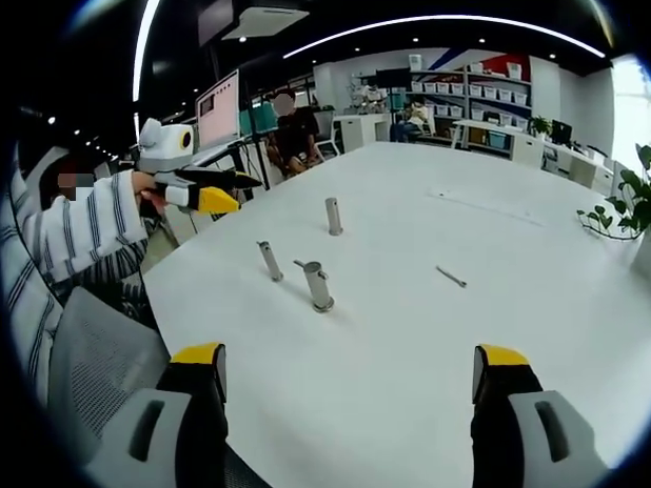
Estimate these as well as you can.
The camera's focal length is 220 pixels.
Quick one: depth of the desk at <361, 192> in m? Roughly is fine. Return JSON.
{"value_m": 0.5}
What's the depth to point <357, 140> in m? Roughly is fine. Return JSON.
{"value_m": 3.2}
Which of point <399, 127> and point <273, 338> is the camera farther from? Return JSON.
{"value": "point <399, 127>"}
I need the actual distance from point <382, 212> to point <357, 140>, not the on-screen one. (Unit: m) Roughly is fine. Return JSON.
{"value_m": 3.2}
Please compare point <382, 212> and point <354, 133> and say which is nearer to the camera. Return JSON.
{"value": "point <382, 212>"}
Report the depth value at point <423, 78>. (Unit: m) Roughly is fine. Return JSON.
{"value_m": 3.7}
